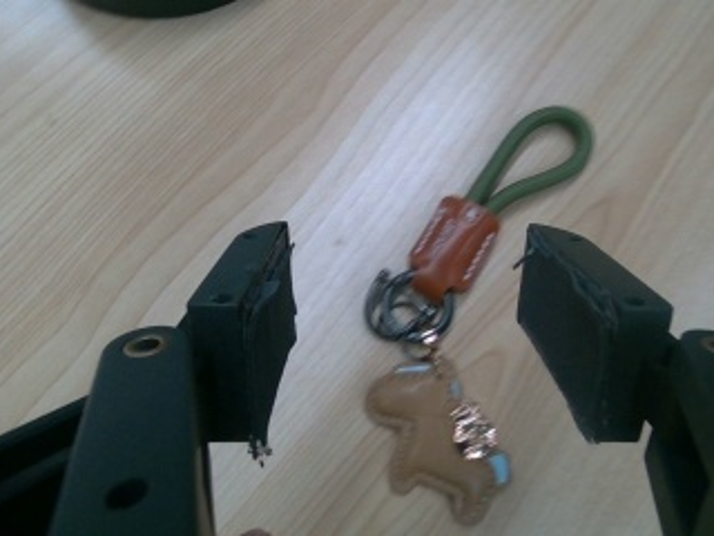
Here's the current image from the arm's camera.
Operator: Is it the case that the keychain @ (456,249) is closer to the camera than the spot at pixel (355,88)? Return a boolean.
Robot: true
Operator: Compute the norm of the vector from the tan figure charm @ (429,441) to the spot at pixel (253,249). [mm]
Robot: 108
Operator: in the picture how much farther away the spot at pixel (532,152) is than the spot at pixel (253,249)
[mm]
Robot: 107
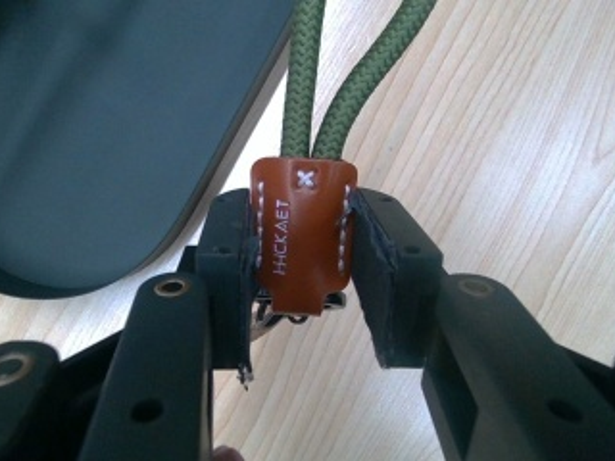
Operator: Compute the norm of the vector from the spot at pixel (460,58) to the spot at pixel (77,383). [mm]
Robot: 242
